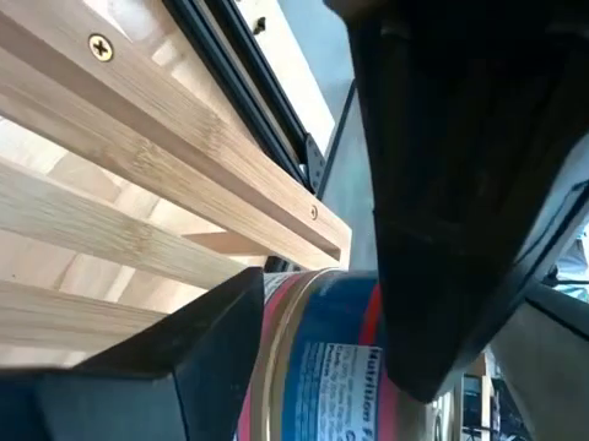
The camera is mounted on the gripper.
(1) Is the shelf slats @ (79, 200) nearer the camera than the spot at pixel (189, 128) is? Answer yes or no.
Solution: yes
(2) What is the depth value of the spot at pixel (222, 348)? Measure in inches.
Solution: 3.0 inches
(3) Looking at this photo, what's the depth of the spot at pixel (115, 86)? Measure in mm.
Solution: 133 millimeters
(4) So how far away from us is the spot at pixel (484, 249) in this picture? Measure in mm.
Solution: 62 millimeters
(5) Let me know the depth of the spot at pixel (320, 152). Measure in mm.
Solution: 571 millimeters
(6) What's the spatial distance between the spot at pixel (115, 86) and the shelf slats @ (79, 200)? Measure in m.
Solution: 0.040 meters
